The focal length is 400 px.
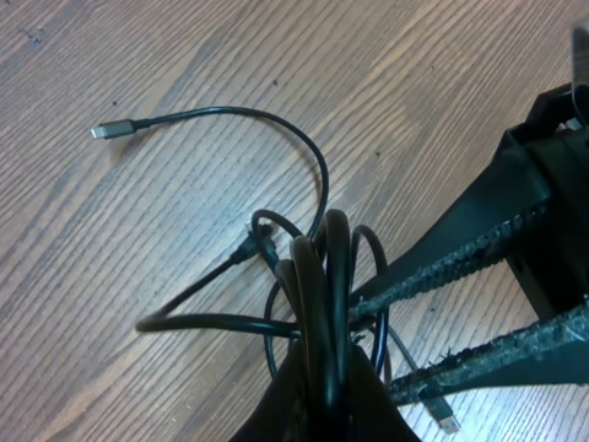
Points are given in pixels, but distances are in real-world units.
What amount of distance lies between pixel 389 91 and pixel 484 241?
0.875 ft

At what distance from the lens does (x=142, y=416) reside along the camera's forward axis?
295mm

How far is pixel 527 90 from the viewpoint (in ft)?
1.206

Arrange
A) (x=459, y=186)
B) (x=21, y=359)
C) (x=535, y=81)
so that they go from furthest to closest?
(x=535, y=81) → (x=459, y=186) → (x=21, y=359)

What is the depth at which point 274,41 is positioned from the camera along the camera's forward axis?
1.165 ft

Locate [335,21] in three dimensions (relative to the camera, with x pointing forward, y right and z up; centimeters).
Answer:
(36.3, 3.8, 18.3)

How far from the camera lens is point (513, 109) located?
363 mm

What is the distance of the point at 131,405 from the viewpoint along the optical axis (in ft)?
0.971

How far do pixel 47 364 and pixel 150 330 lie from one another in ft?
0.232

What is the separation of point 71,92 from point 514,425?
450mm

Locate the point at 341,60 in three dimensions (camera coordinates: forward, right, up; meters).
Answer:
(0.357, 0.043, 0.144)

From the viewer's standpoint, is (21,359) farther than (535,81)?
No

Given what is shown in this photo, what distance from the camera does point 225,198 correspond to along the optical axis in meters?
0.327

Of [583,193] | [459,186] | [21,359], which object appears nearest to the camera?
[583,193]

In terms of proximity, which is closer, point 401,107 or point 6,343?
point 6,343

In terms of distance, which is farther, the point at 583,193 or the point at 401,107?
the point at 401,107

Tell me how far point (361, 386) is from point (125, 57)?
35.1 cm

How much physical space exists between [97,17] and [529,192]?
366mm

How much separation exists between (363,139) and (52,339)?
28.3 cm

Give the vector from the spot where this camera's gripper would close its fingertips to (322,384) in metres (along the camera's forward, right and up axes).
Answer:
(-0.032, -0.004, 0.008)

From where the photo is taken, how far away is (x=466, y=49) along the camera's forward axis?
37.0cm

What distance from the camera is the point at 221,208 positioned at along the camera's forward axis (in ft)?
1.068

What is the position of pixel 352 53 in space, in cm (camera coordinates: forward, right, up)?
(35.9, 5.3, 15.3)

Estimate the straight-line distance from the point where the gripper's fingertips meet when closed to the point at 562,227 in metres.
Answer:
0.081

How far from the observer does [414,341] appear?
1.044ft

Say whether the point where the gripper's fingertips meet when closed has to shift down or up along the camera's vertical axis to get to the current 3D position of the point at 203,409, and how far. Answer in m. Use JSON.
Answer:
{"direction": "down", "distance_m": 0.104}

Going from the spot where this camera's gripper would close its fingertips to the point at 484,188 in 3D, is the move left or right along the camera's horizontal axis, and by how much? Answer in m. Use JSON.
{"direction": "right", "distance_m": 0.050}
